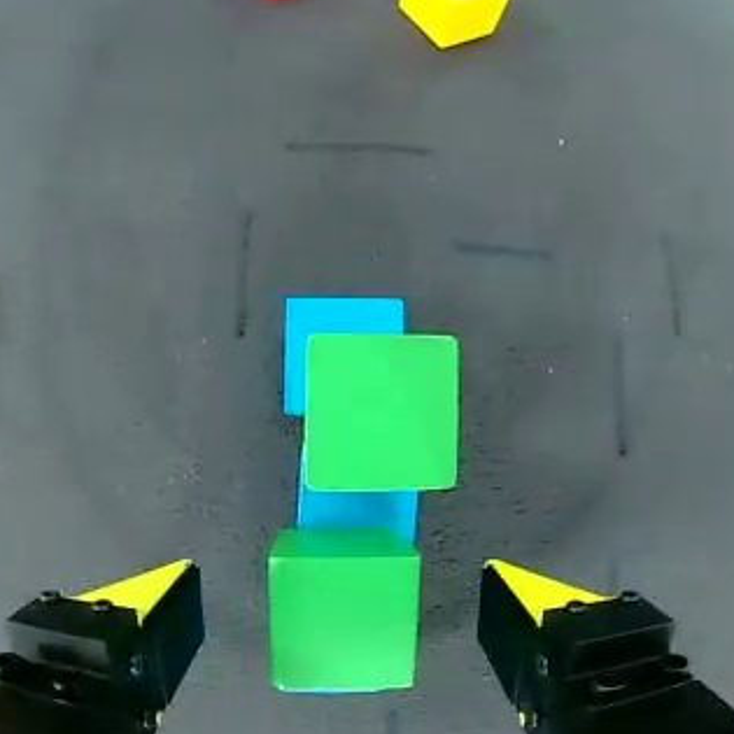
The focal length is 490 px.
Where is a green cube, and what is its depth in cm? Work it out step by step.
Pixel: (380, 392)
Edges: (382, 336), (382, 490)
Apparent size = 490 - 336 = 154 px
Physical size ≈ 2.9 cm
Distance = focal length * physical size / apparent size = 490 * 2.9 / 154 = 9.2 cm
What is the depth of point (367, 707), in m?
0.147
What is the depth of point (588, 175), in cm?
16.4
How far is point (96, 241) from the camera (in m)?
0.148
